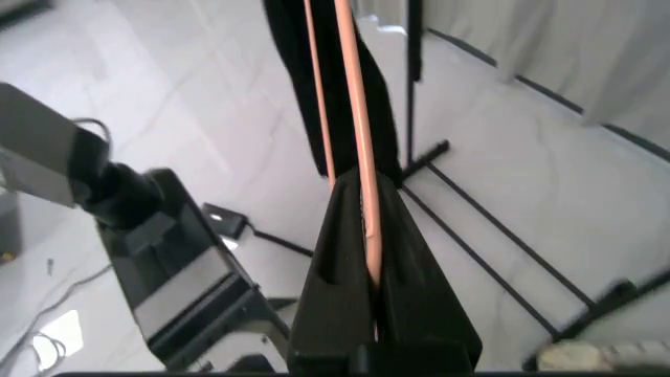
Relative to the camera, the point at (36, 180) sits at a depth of 38 cm.
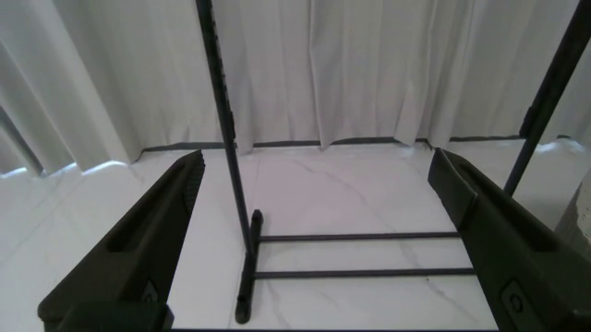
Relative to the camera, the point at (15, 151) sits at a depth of 136 cm.
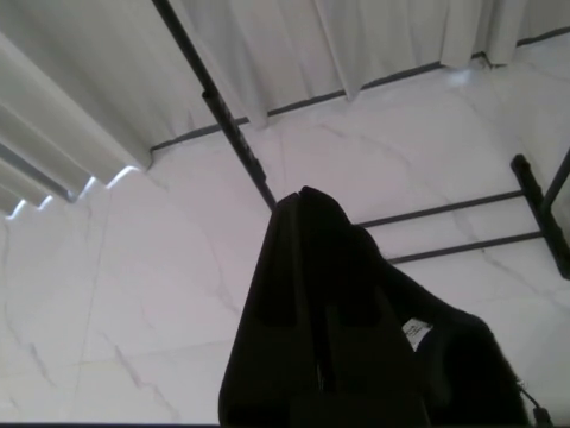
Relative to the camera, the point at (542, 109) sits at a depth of 135 cm.
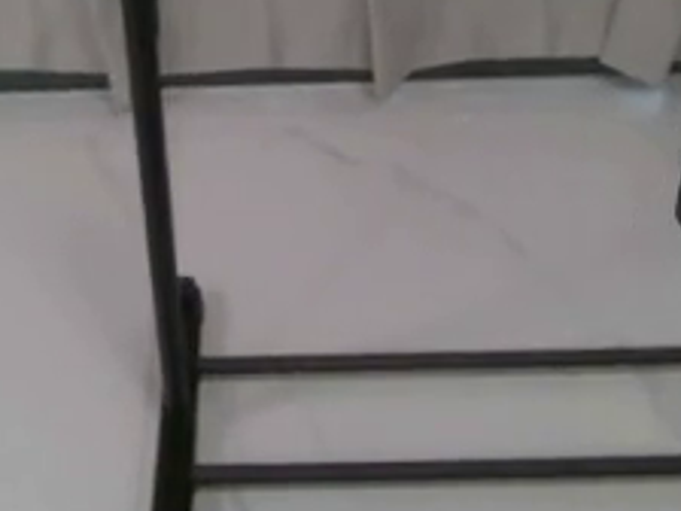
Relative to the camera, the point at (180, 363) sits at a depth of 95 cm.
